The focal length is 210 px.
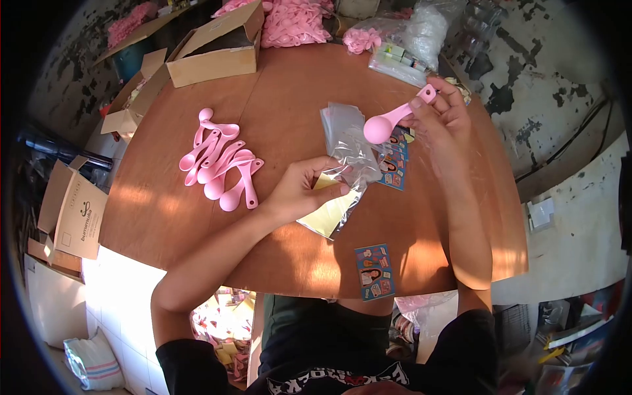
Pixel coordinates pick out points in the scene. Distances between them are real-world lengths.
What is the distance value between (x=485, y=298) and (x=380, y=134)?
32.3 cm

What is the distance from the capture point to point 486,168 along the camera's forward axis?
0.49 meters

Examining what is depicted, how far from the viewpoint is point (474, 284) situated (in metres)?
0.26

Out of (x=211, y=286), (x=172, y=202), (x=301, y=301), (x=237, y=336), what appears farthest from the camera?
(x=237, y=336)

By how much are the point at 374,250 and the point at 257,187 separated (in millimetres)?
229

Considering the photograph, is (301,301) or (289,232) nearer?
(289,232)

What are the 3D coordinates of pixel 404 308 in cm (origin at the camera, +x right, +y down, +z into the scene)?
(26.4, 34.8, 57.3)

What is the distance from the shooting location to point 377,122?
0.23 metres

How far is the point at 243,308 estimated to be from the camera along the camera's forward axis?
770 millimetres

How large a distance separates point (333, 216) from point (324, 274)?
93 mm

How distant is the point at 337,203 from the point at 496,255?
470 mm

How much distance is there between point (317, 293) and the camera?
0.30m

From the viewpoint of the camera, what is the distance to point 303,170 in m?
0.26

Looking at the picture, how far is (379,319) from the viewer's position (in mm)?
428

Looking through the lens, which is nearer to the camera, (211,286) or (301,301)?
(211,286)

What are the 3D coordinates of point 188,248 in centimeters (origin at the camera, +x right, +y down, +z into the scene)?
(-20.4, 6.8, 25.1)

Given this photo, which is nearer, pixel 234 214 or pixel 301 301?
pixel 234 214

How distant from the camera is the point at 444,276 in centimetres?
33.8

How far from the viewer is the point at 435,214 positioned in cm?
38.1

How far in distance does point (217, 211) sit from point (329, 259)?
0.21m

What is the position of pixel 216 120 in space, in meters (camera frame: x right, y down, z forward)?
(-0.242, -0.185, 0.383)

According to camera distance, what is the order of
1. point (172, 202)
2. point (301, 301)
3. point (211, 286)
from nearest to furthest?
point (211, 286), point (172, 202), point (301, 301)

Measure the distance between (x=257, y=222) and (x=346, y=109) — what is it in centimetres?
31.8
